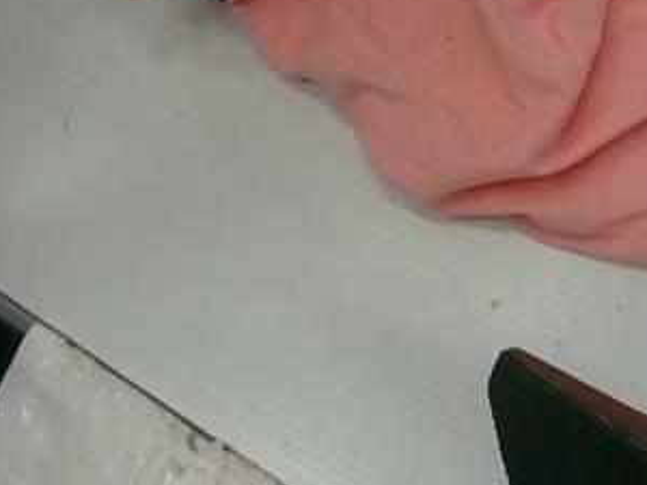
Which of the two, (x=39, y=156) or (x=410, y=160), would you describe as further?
(x=39, y=156)

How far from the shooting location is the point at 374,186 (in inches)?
16.65

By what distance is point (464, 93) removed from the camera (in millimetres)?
398

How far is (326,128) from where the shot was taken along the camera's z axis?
451 mm

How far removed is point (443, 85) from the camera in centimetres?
40.6

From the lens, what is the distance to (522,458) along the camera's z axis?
0.440 ft

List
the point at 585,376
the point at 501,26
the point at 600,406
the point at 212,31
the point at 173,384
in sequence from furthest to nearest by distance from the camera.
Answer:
the point at 212,31 → the point at 173,384 → the point at 501,26 → the point at 585,376 → the point at 600,406

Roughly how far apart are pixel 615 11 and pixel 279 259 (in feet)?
0.634

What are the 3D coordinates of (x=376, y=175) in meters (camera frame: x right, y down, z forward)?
(0.025, -0.033, 0.424)

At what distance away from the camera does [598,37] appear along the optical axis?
37.4 centimetres

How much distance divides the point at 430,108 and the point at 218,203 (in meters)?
0.132

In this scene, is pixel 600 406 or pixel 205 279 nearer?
pixel 600 406

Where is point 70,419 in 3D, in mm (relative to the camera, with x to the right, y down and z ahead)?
(-138, 97, 451)

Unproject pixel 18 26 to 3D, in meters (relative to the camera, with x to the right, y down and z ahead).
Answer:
(-0.231, -0.163, 0.625)

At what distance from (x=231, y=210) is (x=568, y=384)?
34.8cm

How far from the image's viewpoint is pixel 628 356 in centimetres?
34.0

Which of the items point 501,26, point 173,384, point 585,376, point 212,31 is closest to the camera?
point 585,376

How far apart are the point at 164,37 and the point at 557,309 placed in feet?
1.019

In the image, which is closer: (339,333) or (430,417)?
(430,417)

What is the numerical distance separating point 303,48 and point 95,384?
212mm

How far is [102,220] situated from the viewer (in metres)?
0.504

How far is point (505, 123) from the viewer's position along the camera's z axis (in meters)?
0.378

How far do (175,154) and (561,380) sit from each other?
0.395 metres
